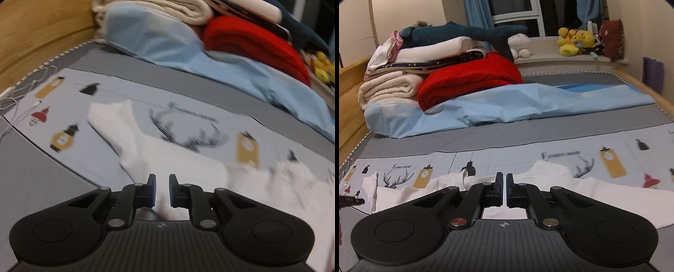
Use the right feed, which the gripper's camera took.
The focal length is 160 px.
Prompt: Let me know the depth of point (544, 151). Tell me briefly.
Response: The distance between the lens and point (544, 151) is 48.5 cm.

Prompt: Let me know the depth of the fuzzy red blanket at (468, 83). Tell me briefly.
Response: The distance between the lens and the fuzzy red blanket at (468, 83) is 68.0 cm.

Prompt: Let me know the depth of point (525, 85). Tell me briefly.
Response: The distance between the lens and point (525, 85) is 64.2 cm.

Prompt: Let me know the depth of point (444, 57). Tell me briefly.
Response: The distance between the lens and point (444, 57) is 70.6 cm.

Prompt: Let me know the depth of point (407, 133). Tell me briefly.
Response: The distance between the lens and point (407, 133) is 74.2 cm.

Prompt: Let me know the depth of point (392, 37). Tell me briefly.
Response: The distance between the lens and point (392, 37) is 64.3 cm.

